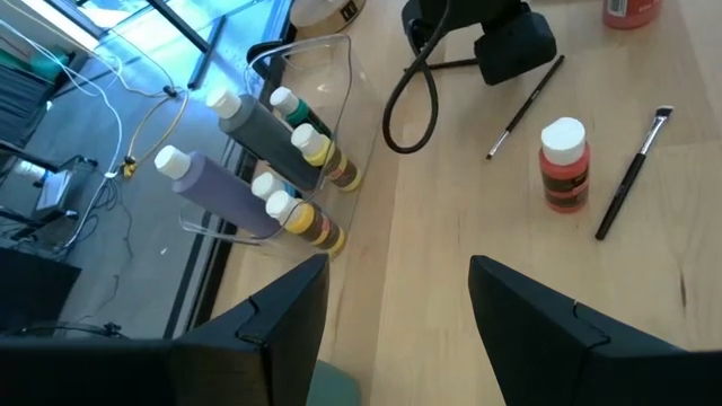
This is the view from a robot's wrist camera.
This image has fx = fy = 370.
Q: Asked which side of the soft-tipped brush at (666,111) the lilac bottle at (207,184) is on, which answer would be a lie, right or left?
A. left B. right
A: B
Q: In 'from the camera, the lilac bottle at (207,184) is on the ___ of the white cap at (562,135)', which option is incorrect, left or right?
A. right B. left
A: A
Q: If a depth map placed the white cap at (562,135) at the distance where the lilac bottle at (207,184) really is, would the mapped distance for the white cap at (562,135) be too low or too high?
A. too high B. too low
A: A
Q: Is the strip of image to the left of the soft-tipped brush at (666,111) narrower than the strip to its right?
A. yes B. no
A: B
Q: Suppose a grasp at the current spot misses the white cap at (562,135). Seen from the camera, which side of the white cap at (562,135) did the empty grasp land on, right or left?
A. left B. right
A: A
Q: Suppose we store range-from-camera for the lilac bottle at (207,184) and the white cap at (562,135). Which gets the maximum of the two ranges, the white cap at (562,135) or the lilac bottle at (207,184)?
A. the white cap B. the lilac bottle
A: B
